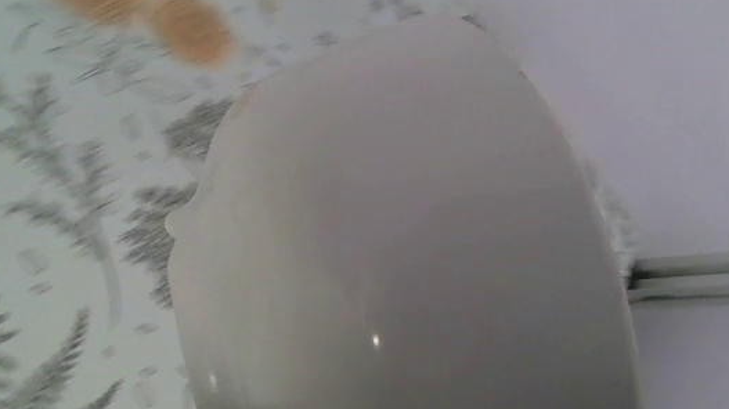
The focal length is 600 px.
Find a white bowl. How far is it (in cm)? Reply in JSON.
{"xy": [397, 290], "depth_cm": 7.3}
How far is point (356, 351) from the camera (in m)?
0.074
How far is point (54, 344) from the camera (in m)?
0.197
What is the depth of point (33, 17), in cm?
20.4
